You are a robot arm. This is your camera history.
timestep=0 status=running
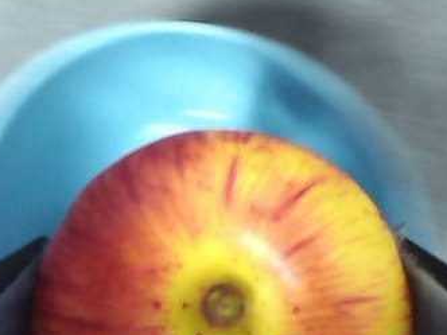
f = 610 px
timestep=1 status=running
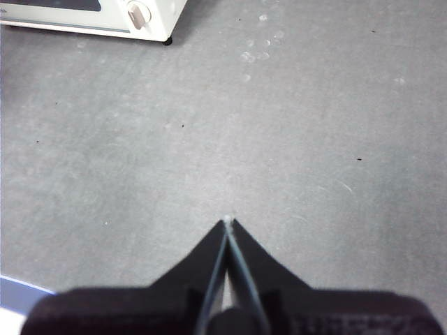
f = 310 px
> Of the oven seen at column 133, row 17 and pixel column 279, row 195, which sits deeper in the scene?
The oven seen at column 133, row 17 is more distant.
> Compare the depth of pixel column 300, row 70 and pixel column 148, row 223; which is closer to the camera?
Closer: pixel column 148, row 223
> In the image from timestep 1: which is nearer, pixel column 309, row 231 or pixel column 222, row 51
Pixel column 309, row 231, I think.
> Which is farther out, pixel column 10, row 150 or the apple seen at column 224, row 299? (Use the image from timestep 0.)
Pixel column 10, row 150 is the more distant one.
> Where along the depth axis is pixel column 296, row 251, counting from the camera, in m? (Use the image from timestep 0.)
About 0.102 m from the camera.
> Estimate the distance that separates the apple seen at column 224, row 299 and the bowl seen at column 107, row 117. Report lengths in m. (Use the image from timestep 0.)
Close to 0.115 m.
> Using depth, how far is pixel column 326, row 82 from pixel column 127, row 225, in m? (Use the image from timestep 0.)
Best guess: 0.097 m.
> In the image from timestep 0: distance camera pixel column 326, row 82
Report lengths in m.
About 0.180 m from the camera.
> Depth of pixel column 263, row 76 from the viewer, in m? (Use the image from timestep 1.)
The depth is 0.488 m.
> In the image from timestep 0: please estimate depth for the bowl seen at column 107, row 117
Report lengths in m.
Looks like 0.201 m.
